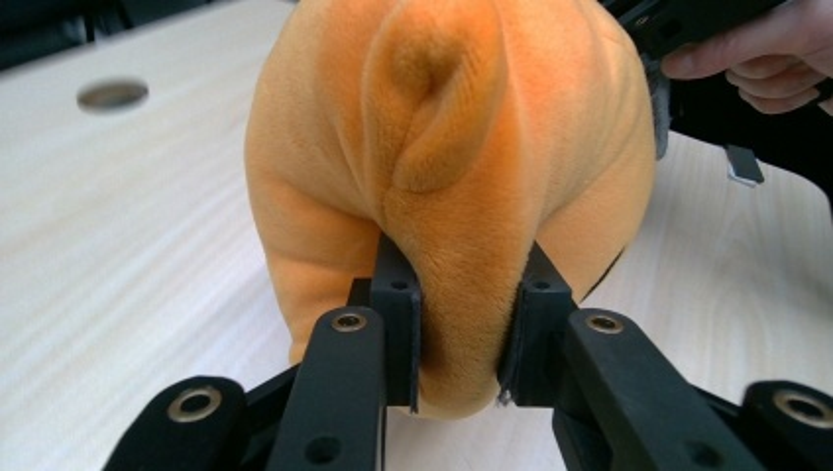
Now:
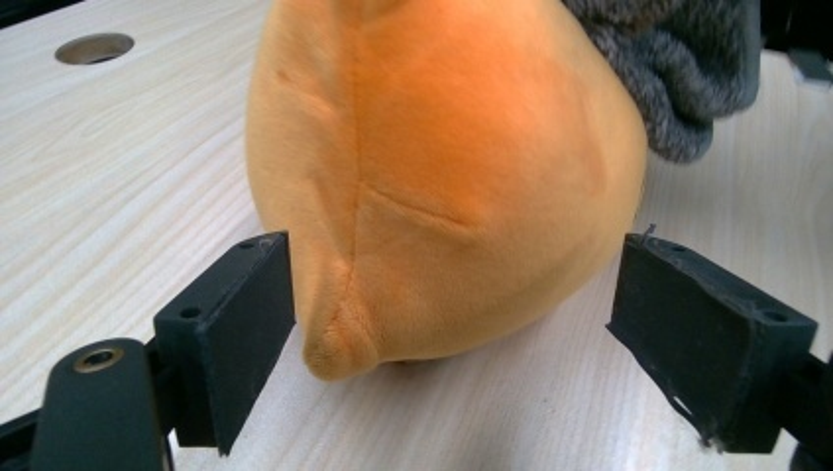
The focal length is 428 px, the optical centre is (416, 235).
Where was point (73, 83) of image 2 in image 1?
[93, 131]
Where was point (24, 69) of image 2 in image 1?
[50, 114]
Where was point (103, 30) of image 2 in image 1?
[122, 76]
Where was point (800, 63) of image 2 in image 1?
[733, 158]
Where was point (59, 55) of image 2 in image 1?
[81, 100]
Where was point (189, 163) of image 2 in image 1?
[192, 220]
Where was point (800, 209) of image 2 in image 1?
[707, 300]
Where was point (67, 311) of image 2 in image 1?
[81, 354]
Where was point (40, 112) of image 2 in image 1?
[62, 159]
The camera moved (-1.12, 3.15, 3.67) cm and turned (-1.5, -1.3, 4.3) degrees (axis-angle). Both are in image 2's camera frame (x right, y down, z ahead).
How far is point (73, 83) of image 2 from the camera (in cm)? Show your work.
Same point in image 1: (93, 131)
Lens distortion: small
Without the rotation = (93, 131) rotated by (1.5, 1.3, -4.3) degrees = (99, 145)
Disparity in y = 145 − 83 = 62 px
Pixels from centre = 145 − 235 = -90 px
Depth = (focal length × move down − pixels from centre × move ahead) / disparity = (428 × 3.15 − (-90) × 3.67) / 62 = (1348.2 − (-330.3)) / 62 = 1678.5 / 62 = 27.1 cm
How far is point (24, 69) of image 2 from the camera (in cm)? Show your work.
Same point in image 1: (50, 114)
Lens distortion: small
Without the rotation = (50, 114) rotated by (1.5, 1.3, -4.3) degrees = (56, 131)
Disparity in y = 131 − 69 = 62 px
Pixels from centre = 131 − 235 = -104 px
Depth = (focal length × move down − pixels from centre × move ahead) / disparity = (428 × 3.15 − (-104) × 3.67) / 62 = (1348.2 − (-381.68)) / 62 = 1729.88 / 62 = 27.9 cm
